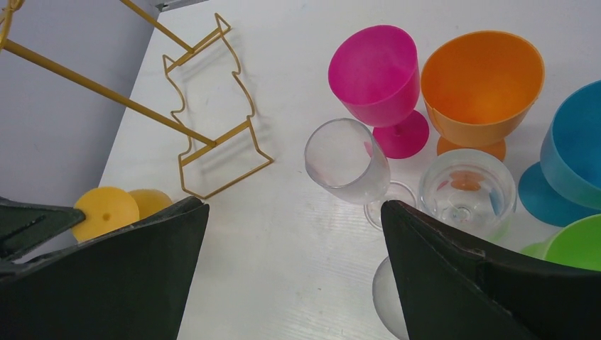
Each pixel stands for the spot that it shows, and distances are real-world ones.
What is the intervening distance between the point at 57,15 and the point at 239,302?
69.3 cm

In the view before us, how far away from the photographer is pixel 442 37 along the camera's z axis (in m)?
0.433

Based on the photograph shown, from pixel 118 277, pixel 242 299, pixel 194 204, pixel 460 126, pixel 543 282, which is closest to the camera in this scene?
pixel 543 282

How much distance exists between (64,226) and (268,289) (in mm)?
263

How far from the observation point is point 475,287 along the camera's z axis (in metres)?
0.073

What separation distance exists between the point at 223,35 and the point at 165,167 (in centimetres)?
29.8

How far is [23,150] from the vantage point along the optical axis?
0.600 metres

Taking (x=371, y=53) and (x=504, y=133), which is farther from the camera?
(x=371, y=53)

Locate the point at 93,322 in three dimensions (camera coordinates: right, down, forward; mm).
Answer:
(-47, 34, 68)

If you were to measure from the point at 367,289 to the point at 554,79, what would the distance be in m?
0.336

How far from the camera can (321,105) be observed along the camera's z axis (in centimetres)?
48.9

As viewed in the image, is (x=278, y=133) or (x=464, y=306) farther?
(x=278, y=133)

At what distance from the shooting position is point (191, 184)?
0.559 metres

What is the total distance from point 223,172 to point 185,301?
425 mm

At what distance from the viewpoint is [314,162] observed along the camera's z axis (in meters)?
0.230

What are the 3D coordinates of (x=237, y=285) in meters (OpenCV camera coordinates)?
(-0.094, 0.174, 0.458)

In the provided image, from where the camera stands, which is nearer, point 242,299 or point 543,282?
point 543,282

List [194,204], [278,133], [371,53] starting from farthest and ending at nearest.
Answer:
[278,133] > [371,53] > [194,204]

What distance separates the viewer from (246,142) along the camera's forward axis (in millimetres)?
533

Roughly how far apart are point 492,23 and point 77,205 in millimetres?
575

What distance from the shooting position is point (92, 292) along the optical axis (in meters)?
0.068

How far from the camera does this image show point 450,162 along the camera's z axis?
0.713 feet

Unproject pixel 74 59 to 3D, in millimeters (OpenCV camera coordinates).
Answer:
(-500, -244, 667)
